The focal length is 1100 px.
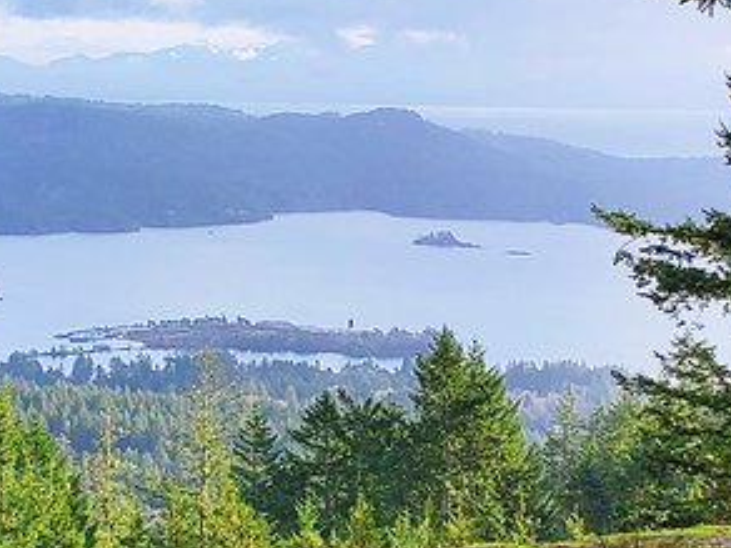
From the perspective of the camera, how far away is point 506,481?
126ft

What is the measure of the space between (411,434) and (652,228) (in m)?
20.3

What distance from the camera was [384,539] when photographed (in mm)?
30821

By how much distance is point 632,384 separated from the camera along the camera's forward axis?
2005cm

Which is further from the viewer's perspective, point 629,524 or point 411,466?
point 411,466

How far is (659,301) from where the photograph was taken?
17.2m

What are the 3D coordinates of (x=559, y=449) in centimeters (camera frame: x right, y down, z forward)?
(1068, 977, 6220)

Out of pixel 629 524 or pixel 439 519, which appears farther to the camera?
pixel 439 519

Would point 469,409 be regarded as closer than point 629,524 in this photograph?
No

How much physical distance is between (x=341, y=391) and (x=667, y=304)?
72.7ft

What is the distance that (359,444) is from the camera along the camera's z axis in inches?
1478

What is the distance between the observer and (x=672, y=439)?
18350mm

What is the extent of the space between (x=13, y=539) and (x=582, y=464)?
87.7 ft

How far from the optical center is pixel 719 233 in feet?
50.9

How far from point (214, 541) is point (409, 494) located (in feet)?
33.5

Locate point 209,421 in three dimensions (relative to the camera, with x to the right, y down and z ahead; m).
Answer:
(-5.37, 5.05, 37.23)

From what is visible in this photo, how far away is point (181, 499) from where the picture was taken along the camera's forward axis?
30.6 m

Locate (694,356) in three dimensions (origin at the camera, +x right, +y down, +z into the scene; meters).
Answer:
(5.81, 1.48, 20.10)

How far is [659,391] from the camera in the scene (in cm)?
1895

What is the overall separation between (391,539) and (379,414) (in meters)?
7.93

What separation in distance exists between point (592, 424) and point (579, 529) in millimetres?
31895
